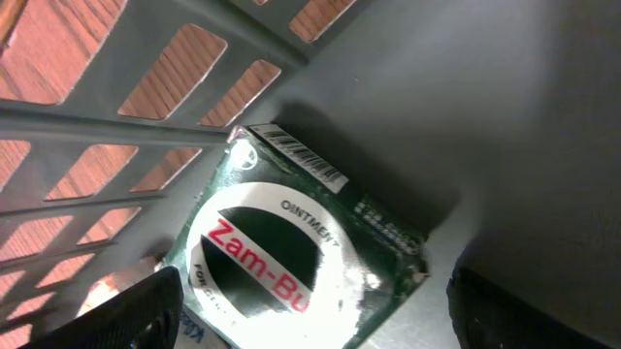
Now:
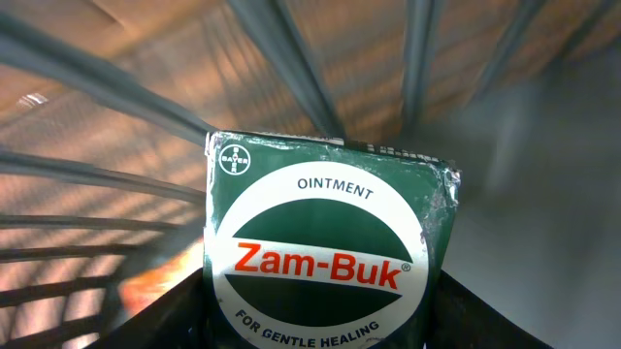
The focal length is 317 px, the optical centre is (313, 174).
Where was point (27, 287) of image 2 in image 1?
out of view
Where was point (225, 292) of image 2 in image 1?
moved
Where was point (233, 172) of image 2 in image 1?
moved
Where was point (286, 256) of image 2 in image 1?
moved
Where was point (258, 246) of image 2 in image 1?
moved
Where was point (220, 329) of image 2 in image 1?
moved
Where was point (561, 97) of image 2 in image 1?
out of view
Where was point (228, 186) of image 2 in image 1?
moved
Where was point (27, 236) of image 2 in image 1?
out of view
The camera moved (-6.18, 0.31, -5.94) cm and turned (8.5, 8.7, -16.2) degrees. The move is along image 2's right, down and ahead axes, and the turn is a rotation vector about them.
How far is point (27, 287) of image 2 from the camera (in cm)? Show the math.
In image 1: out of view, so can't triangulate
Depth by eye: about 14.5 cm
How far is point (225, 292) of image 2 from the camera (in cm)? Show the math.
In image 1: it moved, so can't triangulate
Depth by eye: about 7.5 cm
